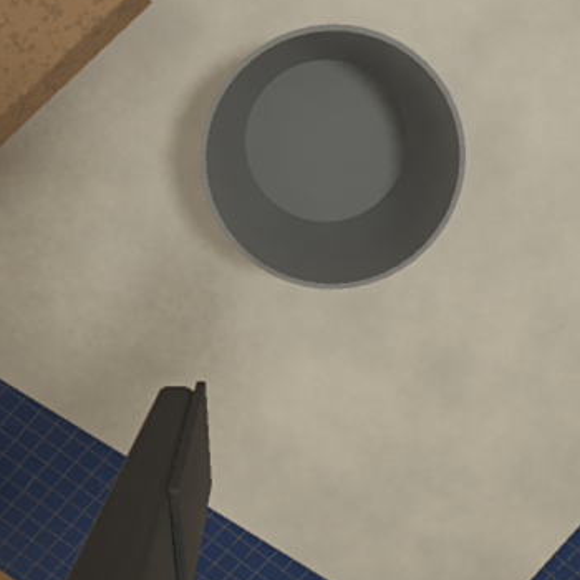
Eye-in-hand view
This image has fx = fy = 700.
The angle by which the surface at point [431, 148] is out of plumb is 9 deg.
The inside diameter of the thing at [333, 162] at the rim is 0.096 meters.
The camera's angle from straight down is 18 deg.
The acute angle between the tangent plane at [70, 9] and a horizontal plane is 0 deg.
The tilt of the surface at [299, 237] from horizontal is 78 deg.
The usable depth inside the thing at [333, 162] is 0.071 meters.
